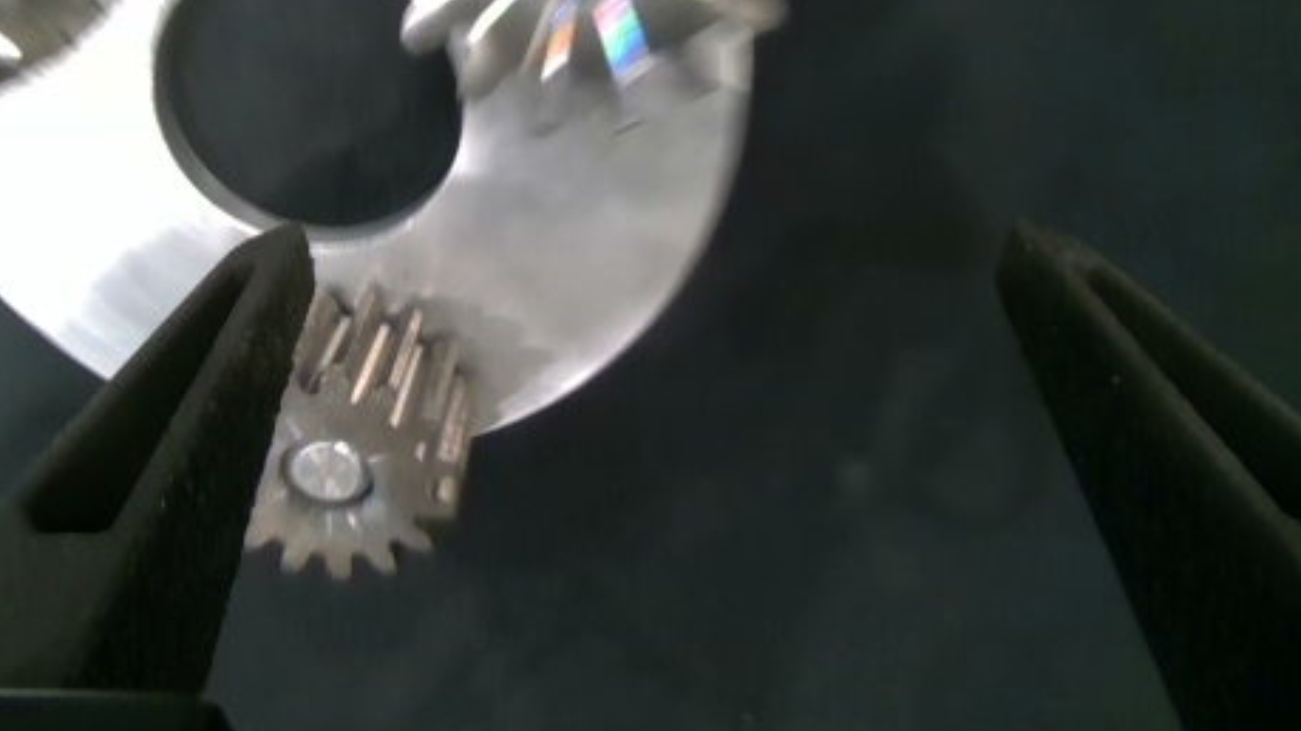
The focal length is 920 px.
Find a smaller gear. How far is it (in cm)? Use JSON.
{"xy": [361, 485], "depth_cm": 14.9}
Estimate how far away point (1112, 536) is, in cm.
10.0
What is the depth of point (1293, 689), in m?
0.073
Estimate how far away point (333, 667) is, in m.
0.213
